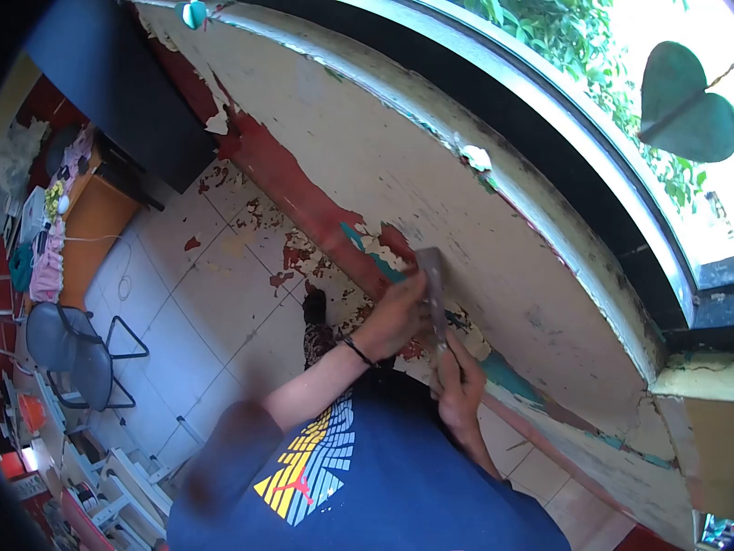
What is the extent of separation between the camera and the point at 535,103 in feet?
0.391

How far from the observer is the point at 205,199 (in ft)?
5.212

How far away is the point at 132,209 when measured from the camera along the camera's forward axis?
1575 millimetres

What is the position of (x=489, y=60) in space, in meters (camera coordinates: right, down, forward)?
(0.074, -0.136, 0.126)

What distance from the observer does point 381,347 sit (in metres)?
0.360

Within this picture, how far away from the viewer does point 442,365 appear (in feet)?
1.072

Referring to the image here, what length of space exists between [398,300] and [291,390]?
0.655ft

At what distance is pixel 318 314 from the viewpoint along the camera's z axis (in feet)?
4.907

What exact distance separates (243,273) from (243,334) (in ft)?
1.142

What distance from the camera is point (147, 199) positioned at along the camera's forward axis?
1.601 meters

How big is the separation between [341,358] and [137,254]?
6.610 feet

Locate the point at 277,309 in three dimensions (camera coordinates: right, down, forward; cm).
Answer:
(-49.5, 18.4, 149.4)

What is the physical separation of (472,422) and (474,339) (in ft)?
0.473

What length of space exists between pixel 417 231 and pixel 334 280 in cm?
123.8

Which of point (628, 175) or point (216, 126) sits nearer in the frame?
point (628, 175)

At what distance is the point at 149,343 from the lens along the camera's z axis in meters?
1.443

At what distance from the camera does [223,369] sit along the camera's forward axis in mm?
1440

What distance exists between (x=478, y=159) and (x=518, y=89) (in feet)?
0.176

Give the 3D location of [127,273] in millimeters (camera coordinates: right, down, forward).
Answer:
(-1766, -14, 1505)
